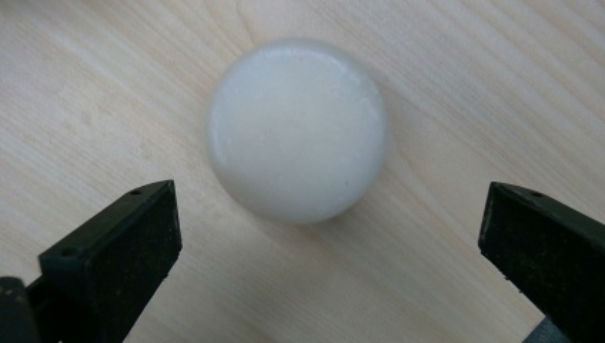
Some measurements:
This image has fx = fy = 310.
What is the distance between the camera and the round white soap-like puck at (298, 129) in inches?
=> Depth: 4 in.
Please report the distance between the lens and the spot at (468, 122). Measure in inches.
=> Roughly 6 in.
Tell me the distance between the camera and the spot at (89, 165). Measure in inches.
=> That's 5 in.
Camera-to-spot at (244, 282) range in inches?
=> The spot at (244, 282) sits about 6 in away.
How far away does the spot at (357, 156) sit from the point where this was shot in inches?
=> That's 4 in.
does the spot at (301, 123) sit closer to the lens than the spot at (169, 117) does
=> yes
